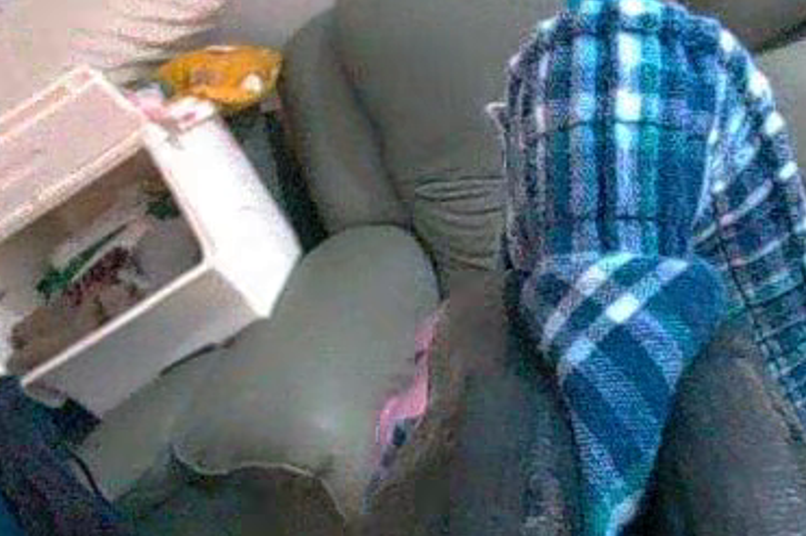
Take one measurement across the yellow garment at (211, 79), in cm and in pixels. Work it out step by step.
True size ≈ 18.2 cm
Endpoints: (157, 79), (276, 79)
Size in pixels = 276 − 157 = 119 px
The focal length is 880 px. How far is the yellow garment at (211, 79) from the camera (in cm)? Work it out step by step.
Distance = focal length × true size / size in pixels = 880 × 18.2 / 119 = 134.6 cm
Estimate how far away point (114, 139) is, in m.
1.095
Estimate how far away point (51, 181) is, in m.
1.090
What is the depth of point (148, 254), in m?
1.172
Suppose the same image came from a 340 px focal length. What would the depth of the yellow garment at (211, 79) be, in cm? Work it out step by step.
Distance = focal length × true size / size in pixels = 340 × 18.2 / 119 = 52.0 cm
